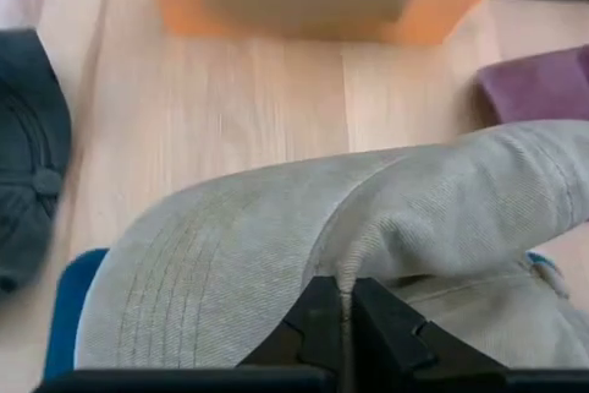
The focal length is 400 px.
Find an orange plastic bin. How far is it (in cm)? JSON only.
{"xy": [400, 20], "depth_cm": 30.4}
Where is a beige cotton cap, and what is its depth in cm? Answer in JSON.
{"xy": [429, 214], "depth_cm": 12.2}
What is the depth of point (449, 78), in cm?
32.6
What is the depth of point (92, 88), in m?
0.29
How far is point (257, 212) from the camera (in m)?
0.13
